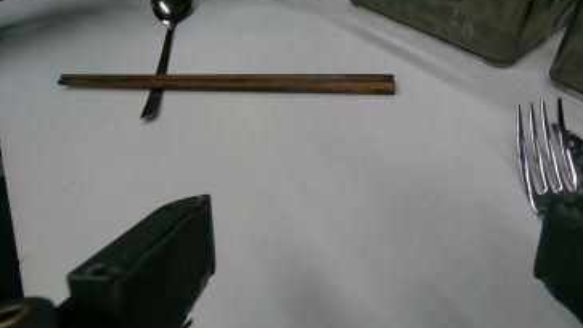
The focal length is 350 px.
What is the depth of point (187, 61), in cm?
26.4
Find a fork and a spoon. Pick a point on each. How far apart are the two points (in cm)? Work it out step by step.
Fork: at (550, 177), depth ≈ 15.4 cm
Spoon: at (169, 8), depth ≈ 30.7 cm
Gap across the image ≈ 28.6 cm
Depth gap = 30.7 - 15.4 = 15.3 cm
Distance = √(gap across the image² + depth gap²) = √(28.6² + 15.3²) = 32.4 cm
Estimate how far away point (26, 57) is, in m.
0.311
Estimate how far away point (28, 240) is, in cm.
17.7
